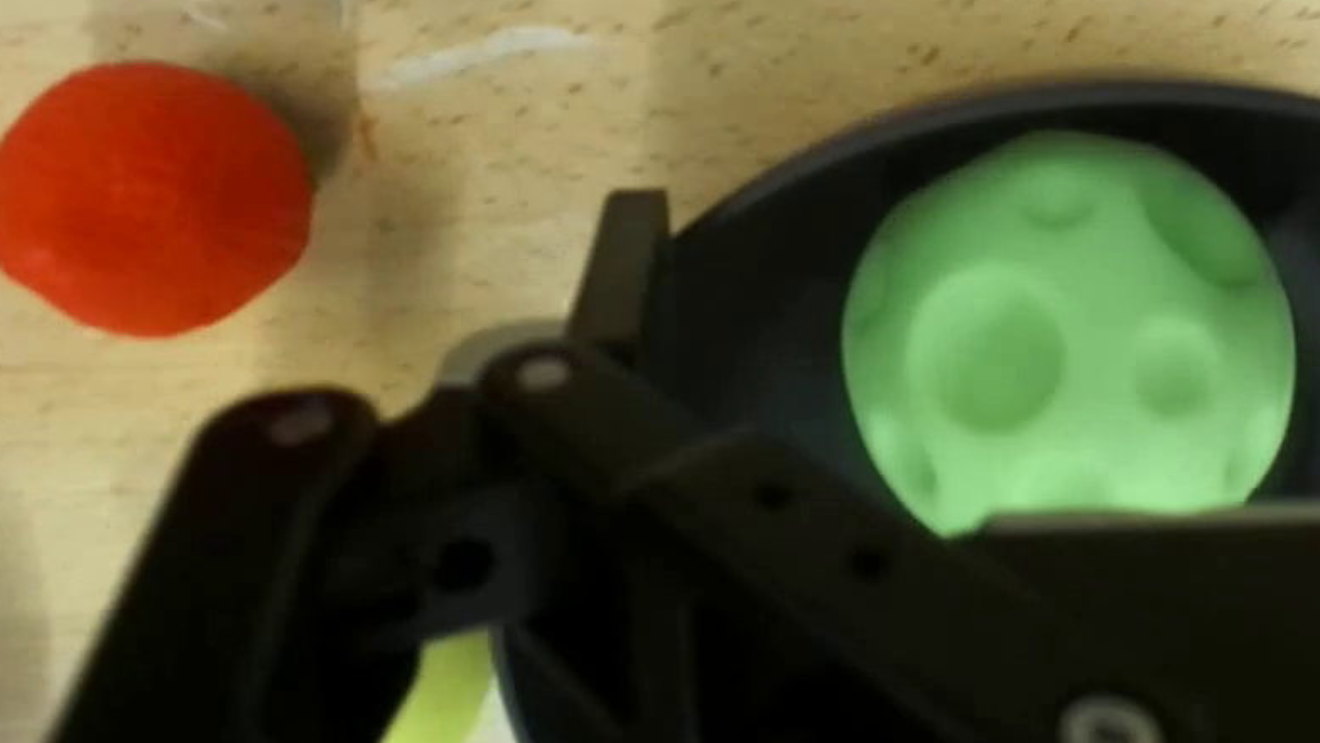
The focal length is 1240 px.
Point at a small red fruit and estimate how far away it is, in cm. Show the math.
Location: (144, 179)
Opposite edges: (71, 316), (227, 83)
Apparent size = √((227 - 71)² + (316 - 83)²) = 280 px
Physical size ≈ 3.9 cm
Distance from the camera = focal length · physical size / apparent size = 1240 · 3.9 / 280 = 17.3 cm
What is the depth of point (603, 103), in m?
0.211
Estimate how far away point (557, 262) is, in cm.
22.4
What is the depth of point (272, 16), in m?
0.208
